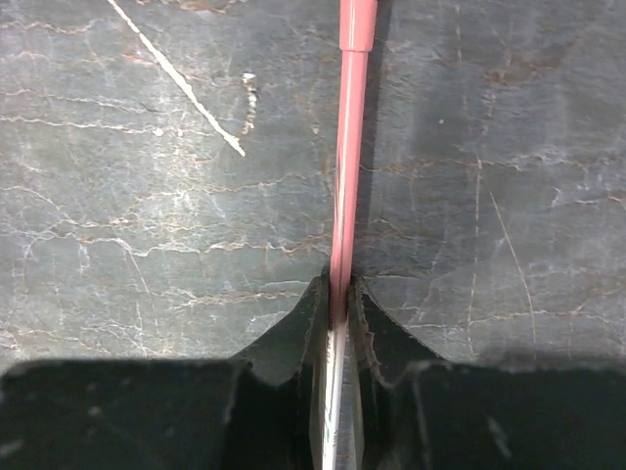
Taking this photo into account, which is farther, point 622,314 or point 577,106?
point 622,314

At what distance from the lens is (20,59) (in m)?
0.135

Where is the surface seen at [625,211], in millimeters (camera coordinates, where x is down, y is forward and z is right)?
(-8, 128, 101)

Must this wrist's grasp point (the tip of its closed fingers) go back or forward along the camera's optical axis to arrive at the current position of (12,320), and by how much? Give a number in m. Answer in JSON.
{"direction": "forward", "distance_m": 0.030}

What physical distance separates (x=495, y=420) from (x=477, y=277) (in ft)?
0.402

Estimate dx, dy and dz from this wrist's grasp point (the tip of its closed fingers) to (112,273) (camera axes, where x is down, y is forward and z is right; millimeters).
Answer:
(-3, 14, -84)

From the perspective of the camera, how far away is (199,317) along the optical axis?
0.548 feet

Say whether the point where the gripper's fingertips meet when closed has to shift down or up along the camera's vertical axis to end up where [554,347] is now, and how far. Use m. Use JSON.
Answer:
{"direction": "down", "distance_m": 0.025}

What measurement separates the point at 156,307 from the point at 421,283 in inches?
3.99

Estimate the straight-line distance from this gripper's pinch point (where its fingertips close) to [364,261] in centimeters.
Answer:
1.2

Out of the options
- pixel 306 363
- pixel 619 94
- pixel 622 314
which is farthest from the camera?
pixel 622 314

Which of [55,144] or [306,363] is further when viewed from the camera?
[55,144]

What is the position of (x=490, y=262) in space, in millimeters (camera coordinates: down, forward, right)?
(10, 142, 61)

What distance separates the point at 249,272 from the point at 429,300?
0.066m

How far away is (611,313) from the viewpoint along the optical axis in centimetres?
14.4

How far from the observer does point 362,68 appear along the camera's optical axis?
11.9 centimetres

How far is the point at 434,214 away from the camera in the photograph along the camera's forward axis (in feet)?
0.451

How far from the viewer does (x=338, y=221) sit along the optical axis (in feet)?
0.455

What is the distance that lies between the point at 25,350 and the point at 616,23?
242 millimetres

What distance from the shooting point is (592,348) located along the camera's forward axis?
150mm

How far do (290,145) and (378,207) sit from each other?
0.034 m

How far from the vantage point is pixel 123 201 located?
0.494 ft

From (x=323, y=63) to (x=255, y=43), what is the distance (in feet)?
0.066

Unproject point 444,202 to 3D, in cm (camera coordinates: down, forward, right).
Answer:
(-1.1, 13.5, 4.3)

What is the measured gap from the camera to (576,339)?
15.0cm

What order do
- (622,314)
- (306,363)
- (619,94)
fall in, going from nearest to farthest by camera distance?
(306,363) < (619,94) < (622,314)
